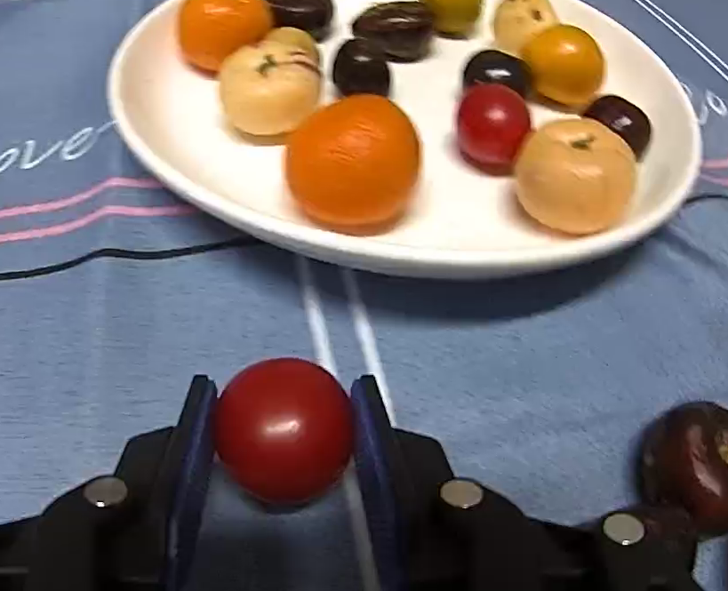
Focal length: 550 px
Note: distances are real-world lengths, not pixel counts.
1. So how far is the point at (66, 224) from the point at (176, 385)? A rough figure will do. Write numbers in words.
three inches
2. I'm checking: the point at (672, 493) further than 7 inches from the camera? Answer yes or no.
no
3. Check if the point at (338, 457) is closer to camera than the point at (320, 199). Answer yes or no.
yes
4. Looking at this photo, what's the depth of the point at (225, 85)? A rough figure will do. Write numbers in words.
seven inches
